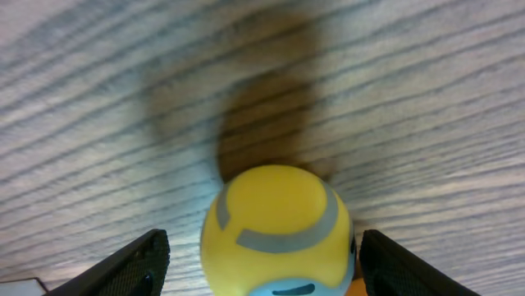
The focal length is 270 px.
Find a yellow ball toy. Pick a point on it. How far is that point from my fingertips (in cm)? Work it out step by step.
Where the fingertips would meet: at (259, 244), depth ≈ 9.5 cm
Yellow ball toy: at (277, 241), depth ≈ 8.0 cm
Forward = object depth − fingertip depth = 8.0 − 9.5 = -1.5 cm
Right of the fingertips ≈ 0.5 cm
Down from the fingertips ≈ -0.7 cm
Straight-line distance = √(forward² + right² + down²) = √((-1.5)² + 0.5² + (-0.7)²) = 1.7 cm
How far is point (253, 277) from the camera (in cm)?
7.8
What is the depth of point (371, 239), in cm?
8.6
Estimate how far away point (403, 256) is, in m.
0.070
